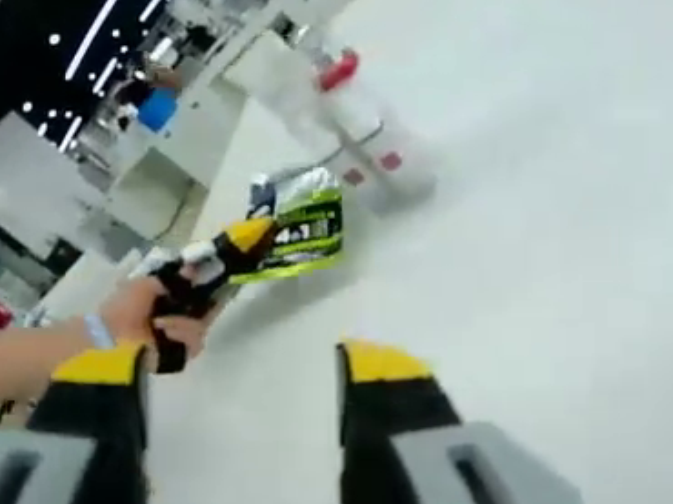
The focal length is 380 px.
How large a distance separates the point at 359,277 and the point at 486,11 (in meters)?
0.364

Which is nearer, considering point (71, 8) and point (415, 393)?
point (415, 393)

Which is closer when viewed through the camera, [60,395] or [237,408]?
[60,395]

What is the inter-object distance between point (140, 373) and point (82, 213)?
466.9cm

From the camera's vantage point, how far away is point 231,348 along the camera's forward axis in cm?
40.1

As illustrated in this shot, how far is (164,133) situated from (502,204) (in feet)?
9.494

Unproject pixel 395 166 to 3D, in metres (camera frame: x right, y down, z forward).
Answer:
(0.049, -0.066, 0.299)

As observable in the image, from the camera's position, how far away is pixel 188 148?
2.724 m

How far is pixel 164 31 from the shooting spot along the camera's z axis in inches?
185.12

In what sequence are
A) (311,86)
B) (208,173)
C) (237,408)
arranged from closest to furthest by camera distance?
(311,86) < (237,408) < (208,173)

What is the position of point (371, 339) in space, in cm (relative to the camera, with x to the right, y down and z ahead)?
(2.9, 6.7, 28.6)

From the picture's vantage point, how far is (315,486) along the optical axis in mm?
233

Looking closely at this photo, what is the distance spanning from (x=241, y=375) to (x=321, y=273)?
13.0 centimetres

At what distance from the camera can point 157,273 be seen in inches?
13.46

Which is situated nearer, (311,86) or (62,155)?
(311,86)

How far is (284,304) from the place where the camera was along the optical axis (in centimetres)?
38.4

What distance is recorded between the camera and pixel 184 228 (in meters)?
3.190

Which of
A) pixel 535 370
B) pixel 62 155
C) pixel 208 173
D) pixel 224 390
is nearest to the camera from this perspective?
pixel 535 370

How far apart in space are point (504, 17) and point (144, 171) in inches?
148.50

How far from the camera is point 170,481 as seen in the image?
32.1 cm

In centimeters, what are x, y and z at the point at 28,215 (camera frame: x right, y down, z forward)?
(-353.2, -27.3, 335.9)

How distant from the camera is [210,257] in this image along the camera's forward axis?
1.137ft

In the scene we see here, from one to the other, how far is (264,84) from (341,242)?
159mm
